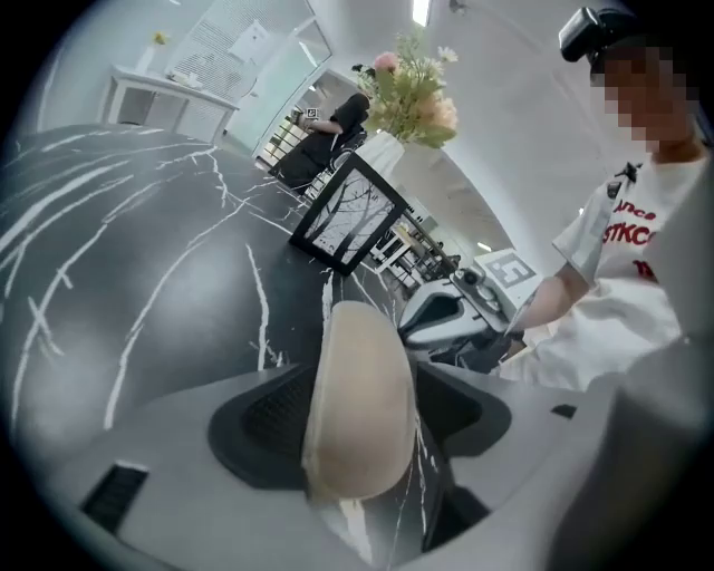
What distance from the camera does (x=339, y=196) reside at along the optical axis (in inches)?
8.59

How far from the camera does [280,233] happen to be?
0.233 m

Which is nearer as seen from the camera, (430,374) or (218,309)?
(430,374)

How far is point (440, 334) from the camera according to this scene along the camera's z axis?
0.168m

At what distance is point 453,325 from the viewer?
17.3cm

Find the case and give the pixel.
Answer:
[354, 389]

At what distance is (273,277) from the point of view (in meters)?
0.172

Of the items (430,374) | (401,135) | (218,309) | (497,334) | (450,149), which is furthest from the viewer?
(450,149)

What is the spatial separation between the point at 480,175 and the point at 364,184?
9.557ft

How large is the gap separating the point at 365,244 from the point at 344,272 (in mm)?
59

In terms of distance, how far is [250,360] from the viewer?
0.103 metres

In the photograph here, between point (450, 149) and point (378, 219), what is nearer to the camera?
point (378, 219)

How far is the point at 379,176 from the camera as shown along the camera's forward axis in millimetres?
210

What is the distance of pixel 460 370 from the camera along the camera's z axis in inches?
2.64

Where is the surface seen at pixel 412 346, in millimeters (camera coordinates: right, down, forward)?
(55, 67, 167)

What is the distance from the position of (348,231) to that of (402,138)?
0.171 m

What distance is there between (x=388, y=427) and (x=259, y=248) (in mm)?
210

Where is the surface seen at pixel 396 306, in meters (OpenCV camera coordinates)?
(0.077, 0.049, 0.349)
